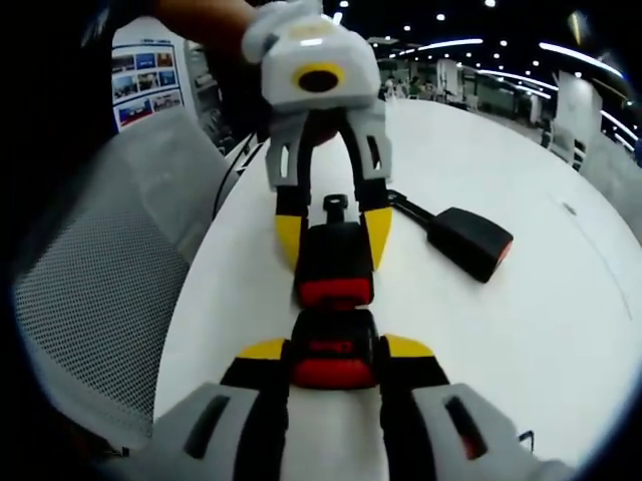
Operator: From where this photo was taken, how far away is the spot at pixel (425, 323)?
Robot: 12.9 cm
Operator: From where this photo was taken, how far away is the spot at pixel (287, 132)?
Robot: 14.3 cm
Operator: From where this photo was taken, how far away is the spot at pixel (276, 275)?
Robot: 17.6 cm
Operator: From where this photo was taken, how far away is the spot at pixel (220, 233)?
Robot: 22.9 cm
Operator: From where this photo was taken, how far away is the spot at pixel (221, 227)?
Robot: 23.9 cm
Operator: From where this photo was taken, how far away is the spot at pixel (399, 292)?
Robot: 15.1 cm
